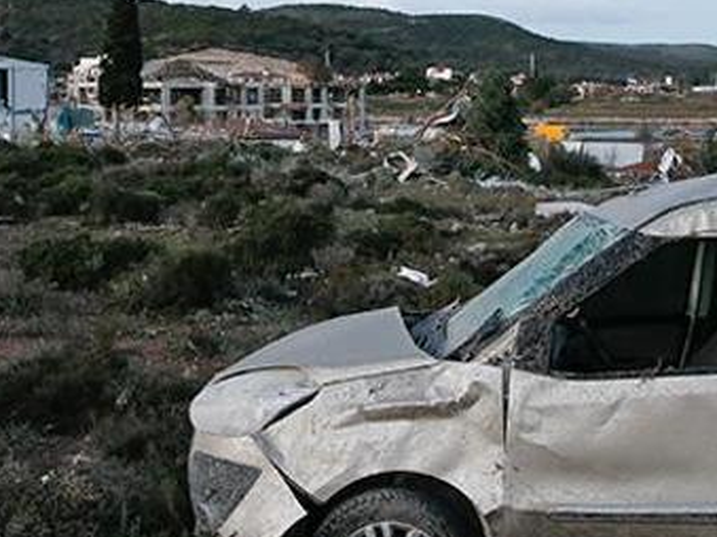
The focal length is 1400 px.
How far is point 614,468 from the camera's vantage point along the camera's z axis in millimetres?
5109

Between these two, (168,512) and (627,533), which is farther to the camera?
(168,512)

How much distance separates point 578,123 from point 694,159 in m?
43.1

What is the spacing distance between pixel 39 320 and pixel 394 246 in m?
6.25

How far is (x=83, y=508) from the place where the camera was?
5.83m

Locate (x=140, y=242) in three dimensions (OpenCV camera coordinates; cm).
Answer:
(-247, -30, 1628)

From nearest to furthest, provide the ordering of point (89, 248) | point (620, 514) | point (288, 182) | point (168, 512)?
point (620, 514), point (168, 512), point (89, 248), point (288, 182)

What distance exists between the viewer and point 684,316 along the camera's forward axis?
6.31 meters

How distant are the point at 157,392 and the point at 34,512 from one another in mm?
3004

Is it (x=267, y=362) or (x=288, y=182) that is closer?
(x=267, y=362)

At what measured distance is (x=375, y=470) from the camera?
5254 mm

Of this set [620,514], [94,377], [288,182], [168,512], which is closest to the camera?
[620,514]

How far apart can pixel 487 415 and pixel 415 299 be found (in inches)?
305

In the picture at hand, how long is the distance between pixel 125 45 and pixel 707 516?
63852 millimetres

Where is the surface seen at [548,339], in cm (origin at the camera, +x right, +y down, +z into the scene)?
(72, 27, 527)

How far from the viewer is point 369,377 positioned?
5.39m

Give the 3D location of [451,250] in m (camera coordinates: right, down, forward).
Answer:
(1.18, -0.23, 17.67)

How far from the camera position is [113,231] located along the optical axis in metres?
19.9

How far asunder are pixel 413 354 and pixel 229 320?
711 centimetres

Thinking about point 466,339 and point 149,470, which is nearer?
point 466,339

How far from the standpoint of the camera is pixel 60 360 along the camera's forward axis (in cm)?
932

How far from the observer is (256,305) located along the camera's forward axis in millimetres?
13199

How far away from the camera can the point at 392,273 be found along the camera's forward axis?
14.6 metres
